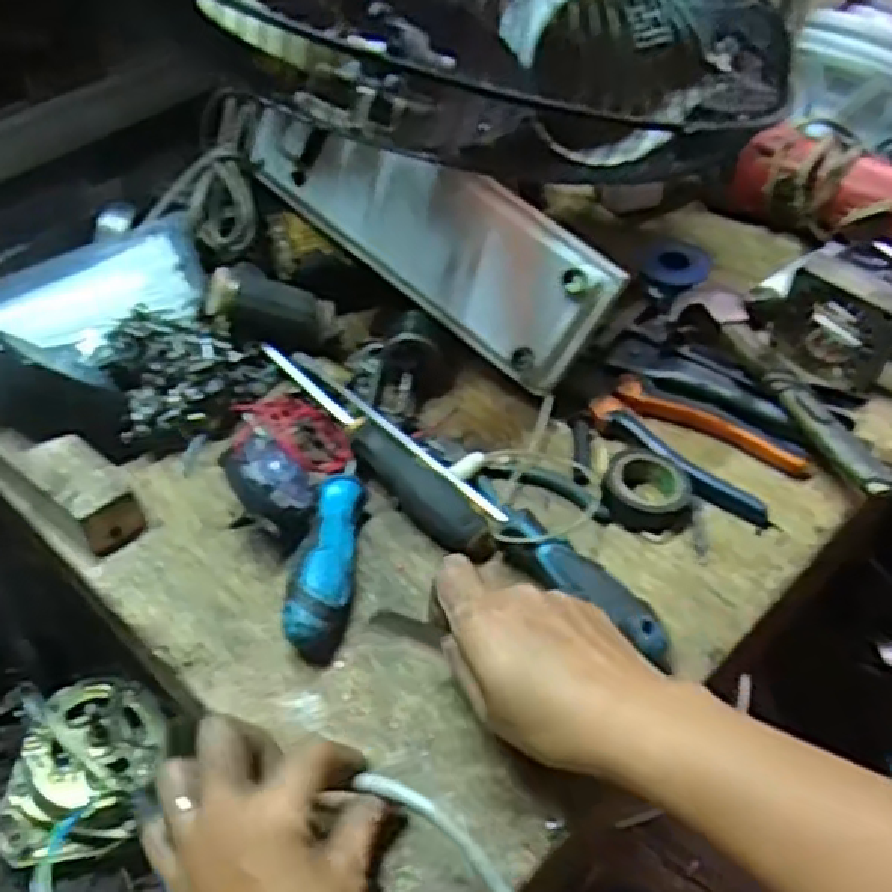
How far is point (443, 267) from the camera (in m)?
0.654
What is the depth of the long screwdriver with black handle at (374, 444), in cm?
60.6
